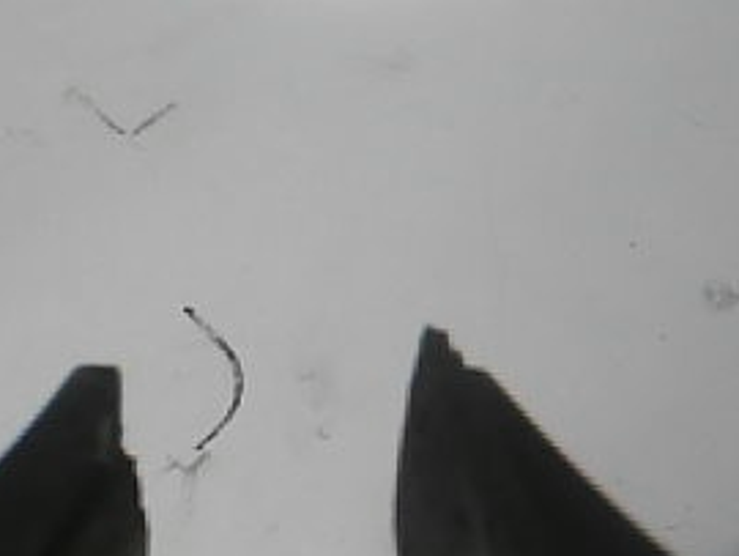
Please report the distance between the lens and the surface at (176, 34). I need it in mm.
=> 421 millimeters
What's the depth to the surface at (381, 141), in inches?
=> 15.9 inches
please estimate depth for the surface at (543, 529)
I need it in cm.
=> 9.4 centimeters
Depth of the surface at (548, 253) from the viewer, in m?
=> 0.389 meters
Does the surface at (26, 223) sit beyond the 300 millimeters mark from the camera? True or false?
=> true
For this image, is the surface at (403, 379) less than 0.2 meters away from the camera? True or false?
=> false
